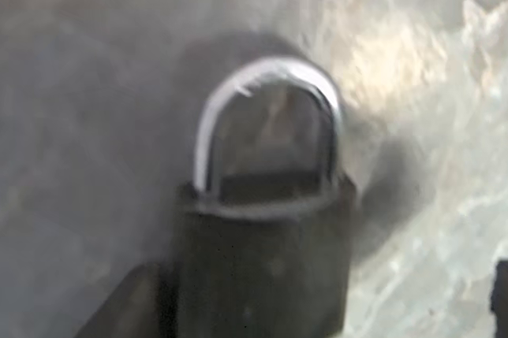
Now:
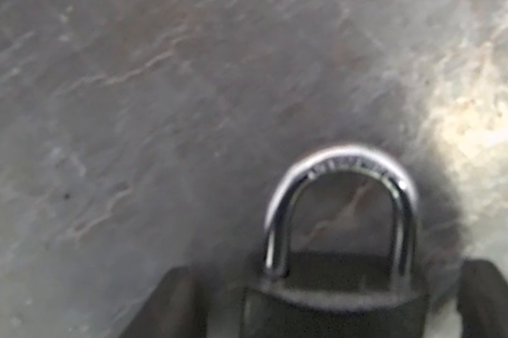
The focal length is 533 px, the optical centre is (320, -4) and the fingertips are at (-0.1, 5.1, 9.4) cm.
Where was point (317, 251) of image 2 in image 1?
[246, 175]
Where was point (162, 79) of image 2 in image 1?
[43, 46]
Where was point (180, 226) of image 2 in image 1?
[98, 194]
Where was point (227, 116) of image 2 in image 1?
[124, 68]
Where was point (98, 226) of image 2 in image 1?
[6, 220]
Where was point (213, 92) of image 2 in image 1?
[103, 47]
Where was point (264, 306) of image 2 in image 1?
[202, 228]
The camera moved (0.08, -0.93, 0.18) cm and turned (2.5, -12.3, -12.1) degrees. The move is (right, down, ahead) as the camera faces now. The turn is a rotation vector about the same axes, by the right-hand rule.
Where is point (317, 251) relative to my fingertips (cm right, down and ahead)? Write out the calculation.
Match in image 1: (246, 175)
Lens distortion: small, but non-square pixels can throw off triangulation
Estimated depth ≈ 9.8 cm
Right of the camera ≈ -0.1 cm
Down from the camera ≈ 4.4 cm
Offset = (right, down, depth) - fingertips = (-0.1, 4.4, 9.8) - (-0.1, 5.1, 9.4) = (0.0, -0.7, 0.4) cm
Would the fingertips close on that exact spot? maybe
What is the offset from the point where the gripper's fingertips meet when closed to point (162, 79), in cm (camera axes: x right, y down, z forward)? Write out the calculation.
Match in image 1: (43, 46)
Lens distortion: small
Corrected for the turn = (43, 46) rotated by (-2.5, 12.3, 12.1) degrees = (168, 21)
Parallax in y = 21 - 79 = -58 px
Pixels from centre = 21 - (-4) = 25 px
Depth = (focal length · move down - pixels from centre · move ahead) / parallax = (533 · (-0.93) - 25 · 0.18) / (-58) = (-495.69 - 4.5) / (-58) = -500.19 / (-58) = 8.6 cm
Right of the camera = (x - centre x) · depth / focal length = (162 - 320) · 8.6 / 533 = -2.5 cm
Down from the camera = (y - centre y) · depth / focal length = (79 - (-4)) · 8.6 / 533 = 1.3 cm
Offset = (right, down, depth) - fingertips = (-2.5, 1.3, 8.6) - (-0.1, 5.1, 9.4) = (-2.4, -3.8, -0.8) cm
Would the fingertips close on that exact spot? no
